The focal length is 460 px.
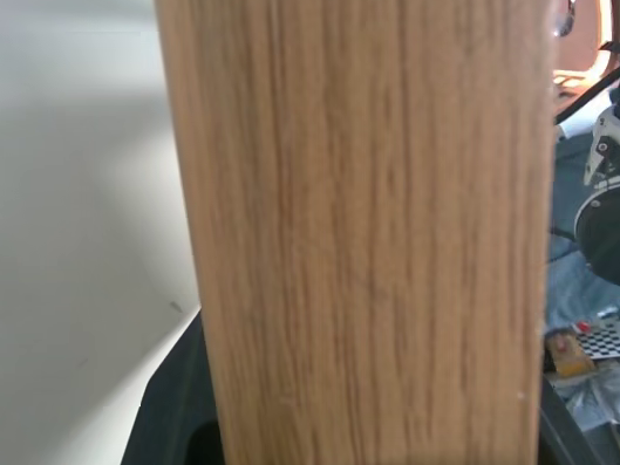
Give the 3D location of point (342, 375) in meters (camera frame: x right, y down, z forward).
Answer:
(0.004, 0.017, 0.055)

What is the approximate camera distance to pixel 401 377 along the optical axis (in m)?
0.055

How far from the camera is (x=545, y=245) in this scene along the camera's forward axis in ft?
0.183

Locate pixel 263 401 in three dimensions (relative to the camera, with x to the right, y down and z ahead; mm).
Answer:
(-6, 21, 56)

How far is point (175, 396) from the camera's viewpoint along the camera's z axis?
0.215 feet

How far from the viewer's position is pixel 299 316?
0.179 ft

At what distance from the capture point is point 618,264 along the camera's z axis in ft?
0.895

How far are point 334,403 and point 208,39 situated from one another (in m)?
0.045

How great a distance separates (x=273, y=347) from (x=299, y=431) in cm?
1.1

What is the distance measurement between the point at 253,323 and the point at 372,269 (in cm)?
1.5

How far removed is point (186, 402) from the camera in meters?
0.065

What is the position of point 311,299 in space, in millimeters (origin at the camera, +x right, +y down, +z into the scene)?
(0, 8, 54)

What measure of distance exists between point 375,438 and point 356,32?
0.047 meters

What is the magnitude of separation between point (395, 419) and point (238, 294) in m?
0.024

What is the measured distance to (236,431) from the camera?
2.26 inches

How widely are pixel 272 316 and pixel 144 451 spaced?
0.026 metres

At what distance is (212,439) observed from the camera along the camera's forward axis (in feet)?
0.207

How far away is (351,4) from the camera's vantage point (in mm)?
49
